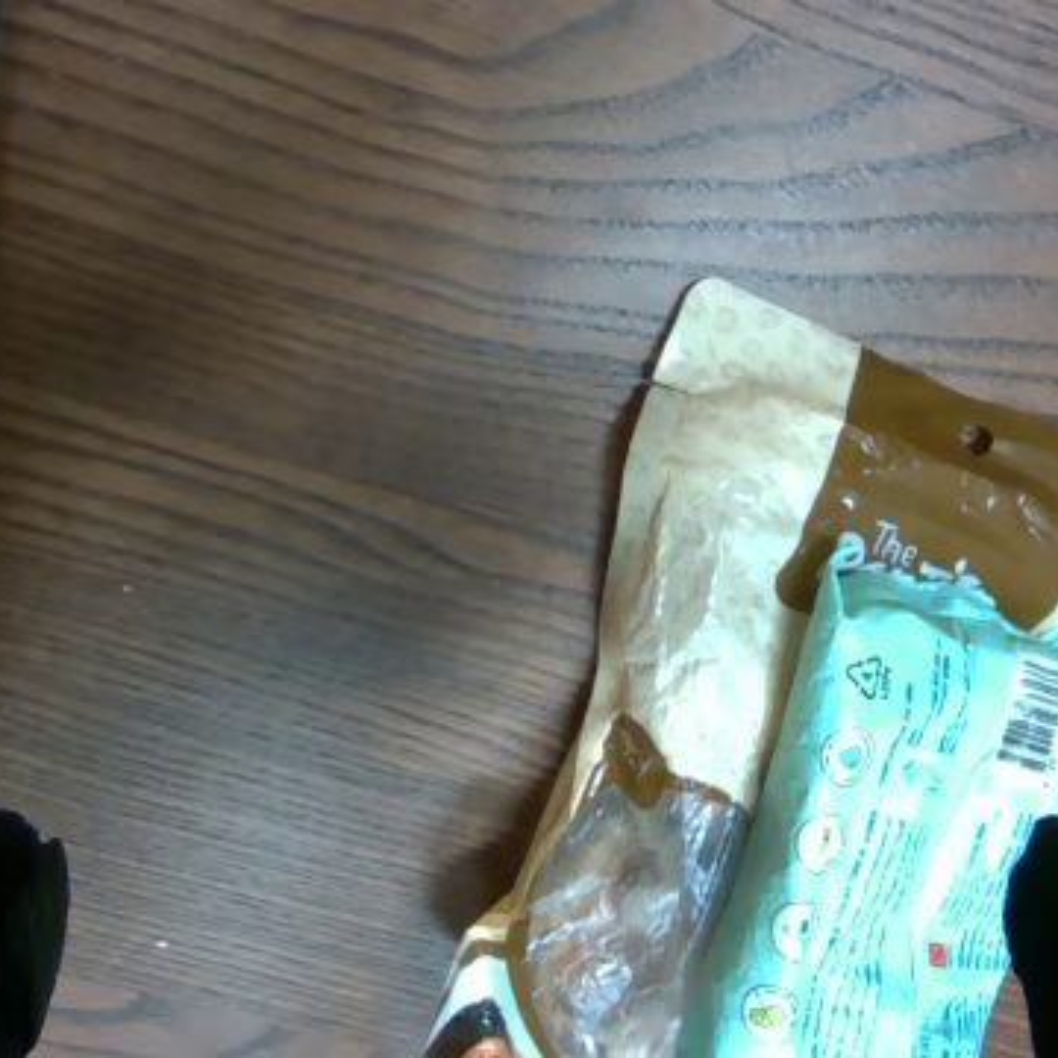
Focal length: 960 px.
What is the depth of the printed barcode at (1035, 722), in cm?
21.4
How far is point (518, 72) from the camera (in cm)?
20.8
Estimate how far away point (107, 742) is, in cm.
24.9
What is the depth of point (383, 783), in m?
0.254
